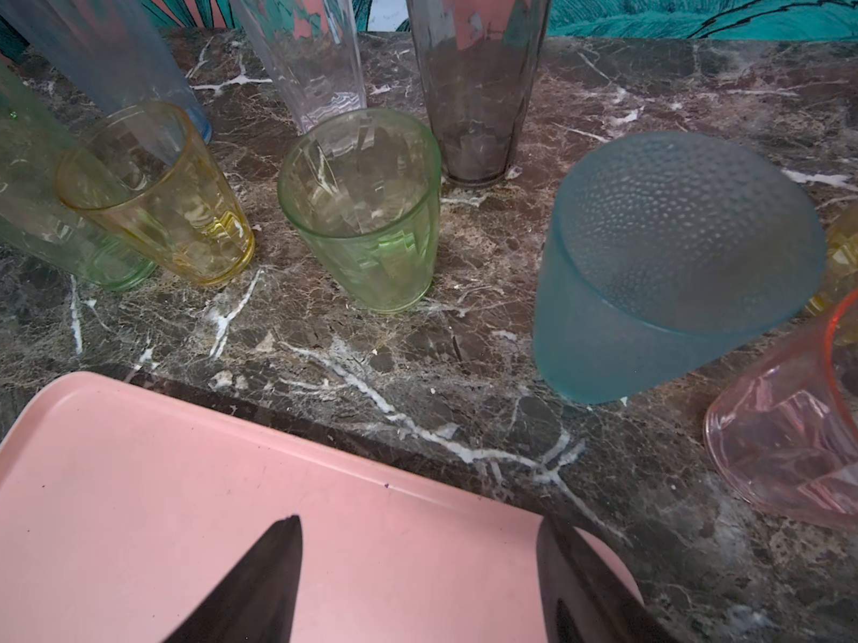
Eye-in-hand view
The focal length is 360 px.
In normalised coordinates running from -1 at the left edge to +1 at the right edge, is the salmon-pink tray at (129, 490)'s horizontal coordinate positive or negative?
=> negative
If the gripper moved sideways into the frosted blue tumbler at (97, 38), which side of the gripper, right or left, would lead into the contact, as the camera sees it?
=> left
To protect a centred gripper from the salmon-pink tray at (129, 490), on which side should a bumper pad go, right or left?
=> left
